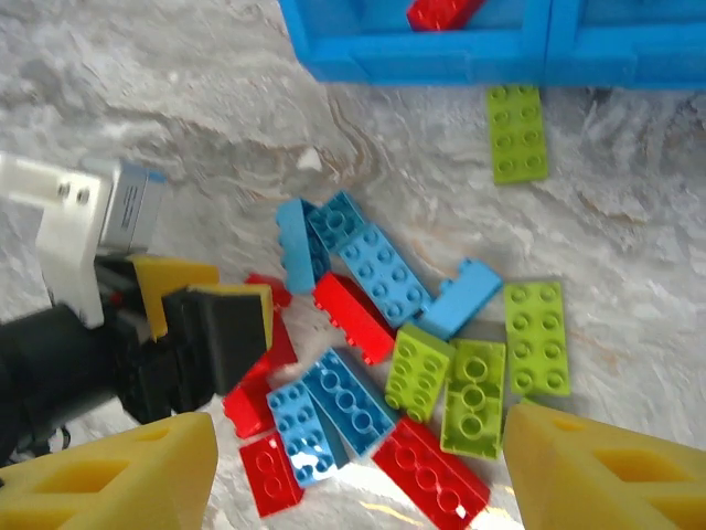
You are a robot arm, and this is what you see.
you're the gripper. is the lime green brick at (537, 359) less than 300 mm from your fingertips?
yes

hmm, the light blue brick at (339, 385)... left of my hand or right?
left

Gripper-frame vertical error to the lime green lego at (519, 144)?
27 mm up

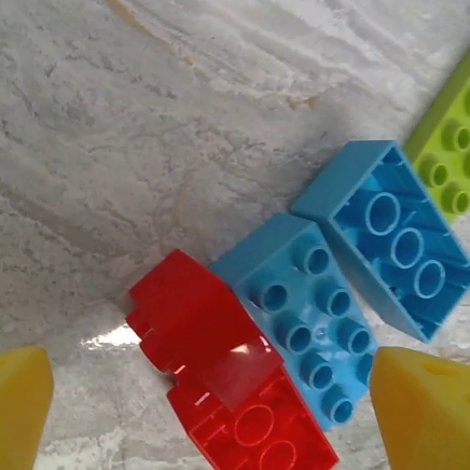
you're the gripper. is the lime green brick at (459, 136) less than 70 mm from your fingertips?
no

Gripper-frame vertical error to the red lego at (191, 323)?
7 mm up

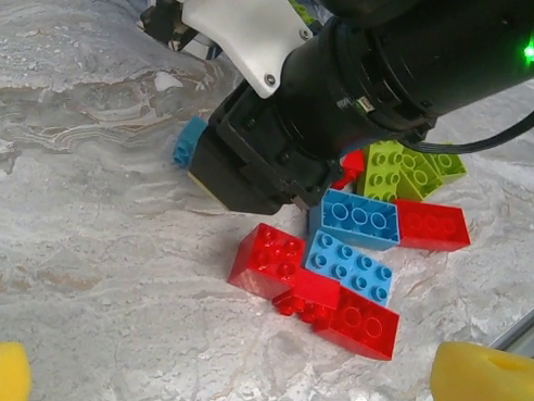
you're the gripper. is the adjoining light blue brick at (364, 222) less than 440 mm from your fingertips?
yes

